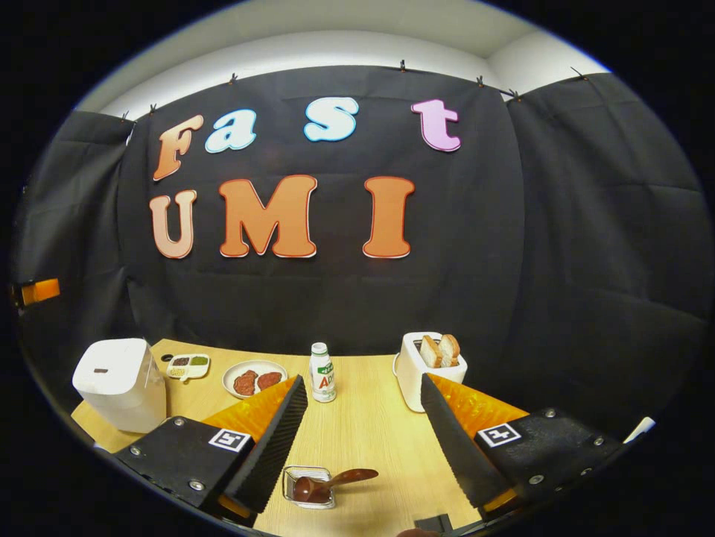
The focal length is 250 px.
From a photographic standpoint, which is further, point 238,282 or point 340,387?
point 238,282

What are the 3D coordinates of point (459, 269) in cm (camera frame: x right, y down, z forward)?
(35.4, 0.3, 76.7)

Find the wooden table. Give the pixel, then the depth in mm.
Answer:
(364, 432), 395 mm

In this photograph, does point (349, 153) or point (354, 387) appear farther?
point (349, 153)

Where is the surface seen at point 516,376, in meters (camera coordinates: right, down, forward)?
(0.601, 0.457, 0.657)

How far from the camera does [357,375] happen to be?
0.622 m

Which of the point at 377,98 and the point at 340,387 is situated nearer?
the point at 340,387

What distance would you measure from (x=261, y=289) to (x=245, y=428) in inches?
29.76

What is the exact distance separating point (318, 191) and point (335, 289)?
368 mm

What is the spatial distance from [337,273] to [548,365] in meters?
0.820

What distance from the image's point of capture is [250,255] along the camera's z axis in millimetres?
754

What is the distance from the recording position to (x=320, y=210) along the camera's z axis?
72.8cm

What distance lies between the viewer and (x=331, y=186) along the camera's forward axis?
2.347 ft

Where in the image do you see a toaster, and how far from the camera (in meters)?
(418, 367), 0.444 meters

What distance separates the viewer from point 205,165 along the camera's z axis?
690 millimetres

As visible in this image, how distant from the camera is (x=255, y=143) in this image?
680mm

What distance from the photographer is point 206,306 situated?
2.619ft

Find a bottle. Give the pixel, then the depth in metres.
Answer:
(322, 372), 0.484 metres

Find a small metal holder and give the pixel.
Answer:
(308,486)

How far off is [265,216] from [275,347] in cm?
53.7

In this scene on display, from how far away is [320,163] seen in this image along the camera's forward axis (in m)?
0.702
